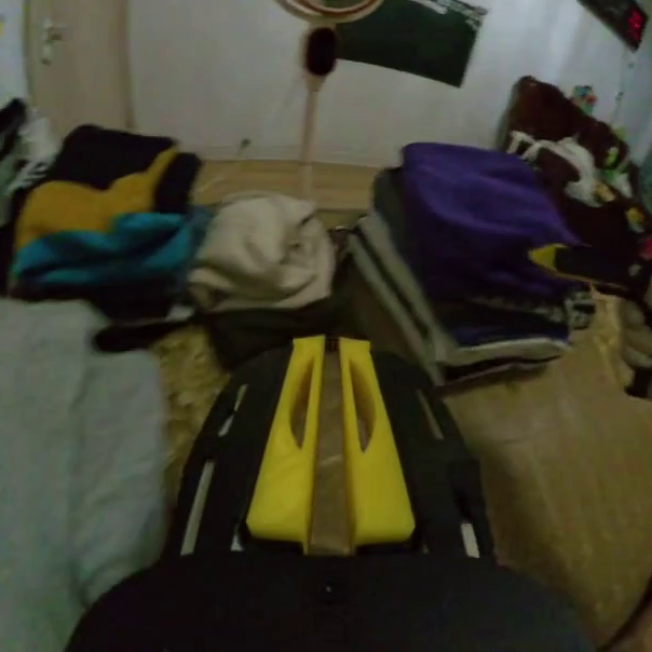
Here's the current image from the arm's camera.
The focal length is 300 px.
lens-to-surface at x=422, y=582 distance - 4.1 cm.
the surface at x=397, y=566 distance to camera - 4.5 cm.
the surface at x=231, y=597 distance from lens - 4.0 cm.
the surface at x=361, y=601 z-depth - 3.9 cm.
